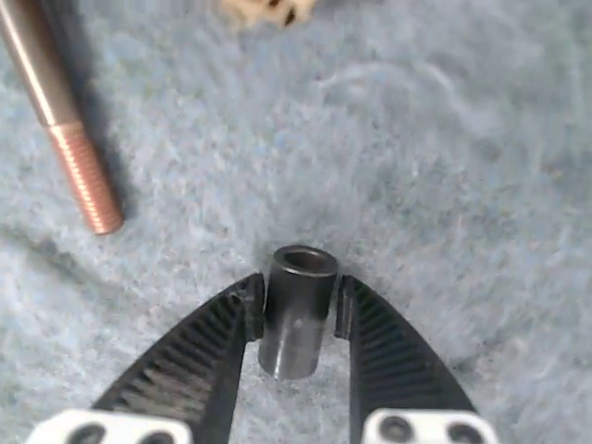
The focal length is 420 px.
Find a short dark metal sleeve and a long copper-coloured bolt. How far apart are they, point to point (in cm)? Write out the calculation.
Short dark metal sleeve: pixel (298, 327), depth ≈ 11.4 cm
Long copper-coloured bolt: pixel (58, 121), depth ≈ 10.2 cm
Difference across the image ≈ 7.9 cm
Depth difference = 11.4 - 10.2 = 1.2 cm
Distance = sqrt(difference across the image^2 + depth difference^2) = sqrt(7.9^2 + 1.2^2) = 8.0 cm
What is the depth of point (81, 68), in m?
0.11
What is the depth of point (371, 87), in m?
0.11
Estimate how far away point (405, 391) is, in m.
0.09
